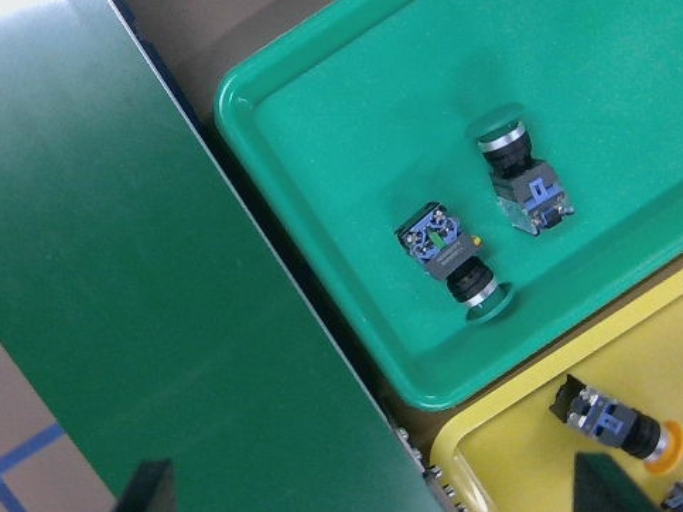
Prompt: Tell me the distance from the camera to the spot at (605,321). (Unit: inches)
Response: 17.7in

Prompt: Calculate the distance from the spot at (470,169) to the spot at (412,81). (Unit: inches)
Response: 2.8in

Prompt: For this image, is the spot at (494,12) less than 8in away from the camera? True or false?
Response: False

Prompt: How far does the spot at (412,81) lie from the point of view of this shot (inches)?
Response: 17.3in

